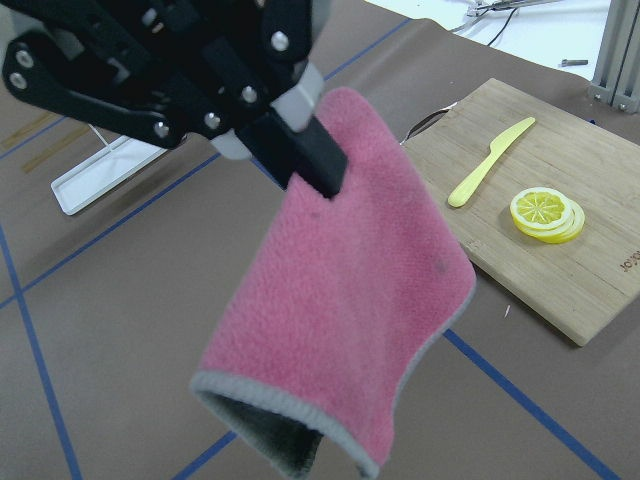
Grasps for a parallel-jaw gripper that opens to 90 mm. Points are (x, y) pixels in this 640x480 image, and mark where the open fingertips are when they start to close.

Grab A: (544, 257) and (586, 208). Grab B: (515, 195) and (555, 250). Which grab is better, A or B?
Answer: B

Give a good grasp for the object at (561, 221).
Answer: [[501, 213], [591, 226]]

